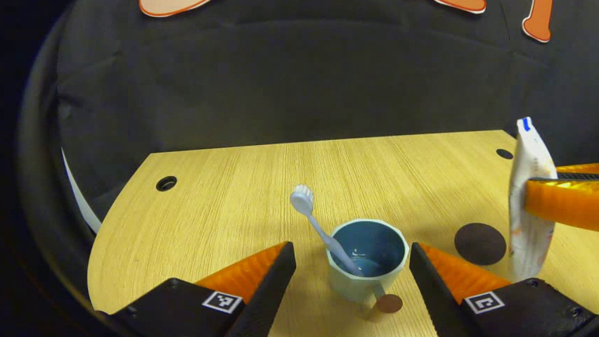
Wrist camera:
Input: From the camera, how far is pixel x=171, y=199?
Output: About 373 mm from the camera.
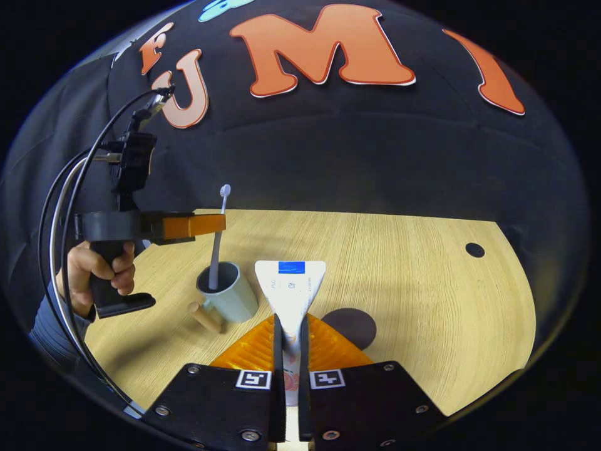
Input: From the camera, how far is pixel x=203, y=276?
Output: About 260 mm from the camera.
